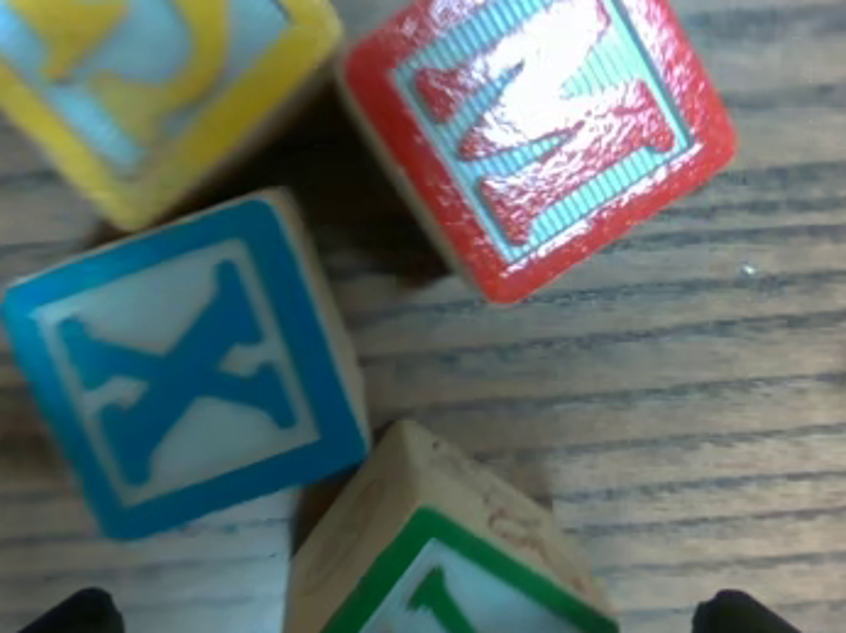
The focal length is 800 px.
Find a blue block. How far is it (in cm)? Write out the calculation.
Pixel: (177, 331)
Edges: (142, 236), (238, 503)
Size in pixels = √((238 - 142)² + (503 - 236)²) = 284 px
Actual size ≈ 2.9 cm
Depth = focal length · actual size / size in pixels = 800 · 2.9 / 284 = 8.2 cm
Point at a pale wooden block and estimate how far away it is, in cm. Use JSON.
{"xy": [448, 629], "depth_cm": 8.9}
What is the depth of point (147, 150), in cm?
7.5
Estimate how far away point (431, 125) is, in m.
0.08
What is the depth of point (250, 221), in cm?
7.7
